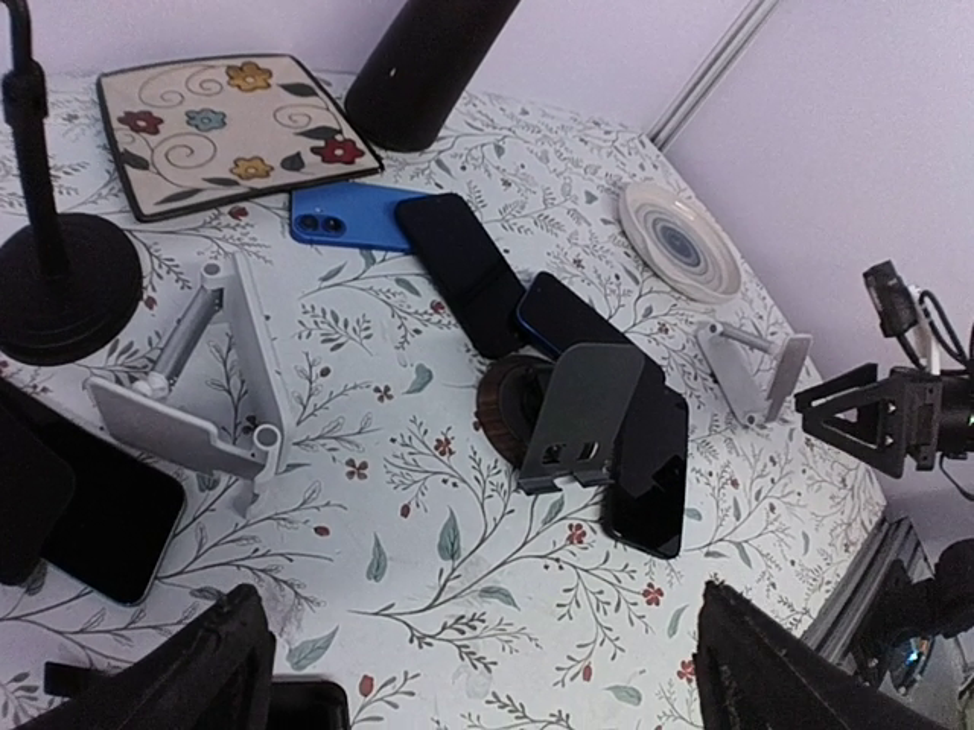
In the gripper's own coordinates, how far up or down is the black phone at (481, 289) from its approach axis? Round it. The TCP, moving up or down in the gripper's frame to center on the black phone at (481, 289), needs to go 0.03m down.
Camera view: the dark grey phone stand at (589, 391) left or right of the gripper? The dark grey phone stand at (589, 391)? right.
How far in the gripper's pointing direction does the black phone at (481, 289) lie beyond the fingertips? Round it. Close to 0.31m.
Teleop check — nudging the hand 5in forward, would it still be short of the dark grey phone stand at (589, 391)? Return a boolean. True
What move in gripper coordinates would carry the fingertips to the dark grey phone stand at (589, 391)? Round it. It's 0.06m to the right, 0.06m down and 0.20m forward.
